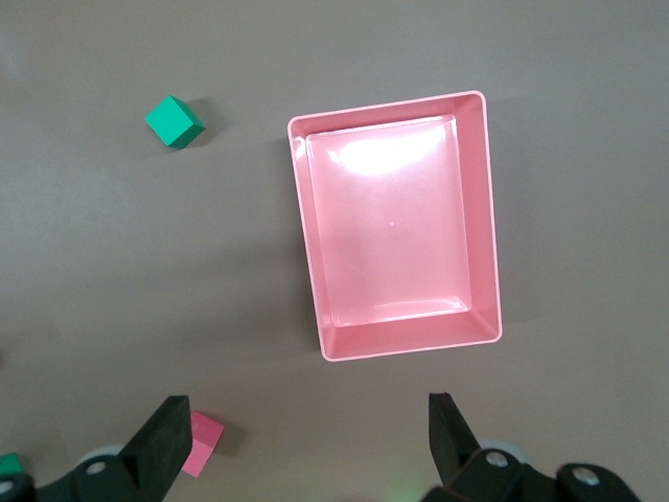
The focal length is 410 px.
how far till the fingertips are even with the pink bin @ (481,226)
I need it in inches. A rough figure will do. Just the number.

15

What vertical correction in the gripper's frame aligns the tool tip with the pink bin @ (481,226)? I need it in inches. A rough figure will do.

up 2

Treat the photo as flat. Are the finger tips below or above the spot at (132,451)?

above

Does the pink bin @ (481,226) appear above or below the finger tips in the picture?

above

